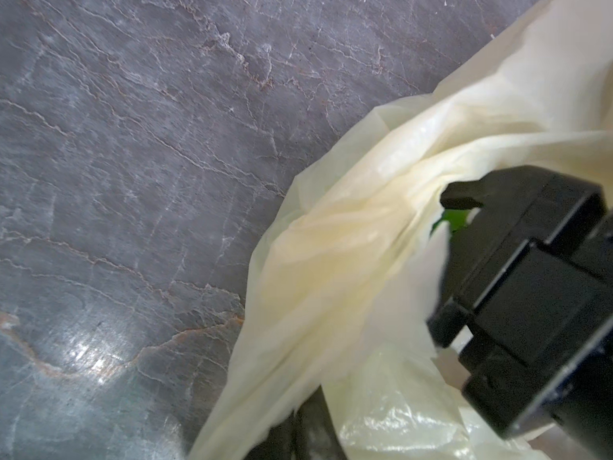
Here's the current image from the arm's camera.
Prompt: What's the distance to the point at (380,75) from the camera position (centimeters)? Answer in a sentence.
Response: The distance from the camera to the point at (380,75) is 19.4 centimeters.

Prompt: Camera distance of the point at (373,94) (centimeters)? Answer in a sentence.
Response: Measured from the camera, the point at (373,94) is 18.9 centimeters away.

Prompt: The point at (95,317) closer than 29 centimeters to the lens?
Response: Yes

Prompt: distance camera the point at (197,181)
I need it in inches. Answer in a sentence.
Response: In camera coordinates, the point at (197,181) has a depth of 5.5 inches.

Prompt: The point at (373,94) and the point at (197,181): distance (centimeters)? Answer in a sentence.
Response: The point at (373,94) and the point at (197,181) sit about 13.5 centimeters from each other.

